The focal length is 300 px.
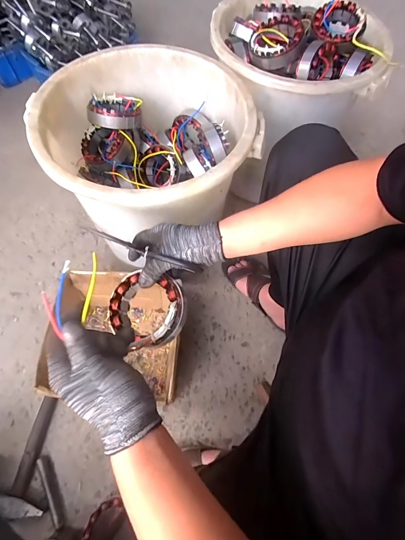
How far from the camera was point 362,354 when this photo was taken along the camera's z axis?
0.314 metres

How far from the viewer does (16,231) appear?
38.68 inches

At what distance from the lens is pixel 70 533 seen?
2.288 feet

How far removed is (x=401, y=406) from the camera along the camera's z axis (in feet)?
0.867

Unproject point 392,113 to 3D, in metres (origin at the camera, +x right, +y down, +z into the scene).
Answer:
(0.835, -0.693, 1.276)

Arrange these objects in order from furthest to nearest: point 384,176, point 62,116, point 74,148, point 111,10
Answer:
1. point 111,10
2. point 74,148
3. point 62,116
4. point 384,176

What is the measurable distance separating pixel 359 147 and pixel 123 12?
1078 mm

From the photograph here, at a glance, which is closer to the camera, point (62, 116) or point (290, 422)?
point (290, 422)

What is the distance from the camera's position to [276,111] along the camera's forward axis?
0.660m

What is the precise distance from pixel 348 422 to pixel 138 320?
0.640m

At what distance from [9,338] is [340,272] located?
85.6 centimetres

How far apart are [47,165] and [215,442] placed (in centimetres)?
70.7

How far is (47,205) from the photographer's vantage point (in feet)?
3.376

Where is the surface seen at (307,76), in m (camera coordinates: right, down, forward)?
(0.221, -0.406, 0.602)

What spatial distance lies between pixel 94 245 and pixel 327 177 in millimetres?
734

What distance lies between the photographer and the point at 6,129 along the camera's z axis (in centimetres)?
116.5

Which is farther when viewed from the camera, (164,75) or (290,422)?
(164,75)

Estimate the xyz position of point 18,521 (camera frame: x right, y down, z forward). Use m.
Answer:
(-0.394, 0.536, 0.698)

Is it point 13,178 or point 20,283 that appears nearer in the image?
point 20,283

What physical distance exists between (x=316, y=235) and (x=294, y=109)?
376mm

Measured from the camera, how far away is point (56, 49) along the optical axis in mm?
1041

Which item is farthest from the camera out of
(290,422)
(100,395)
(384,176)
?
(290,422)

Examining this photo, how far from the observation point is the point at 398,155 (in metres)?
0.363
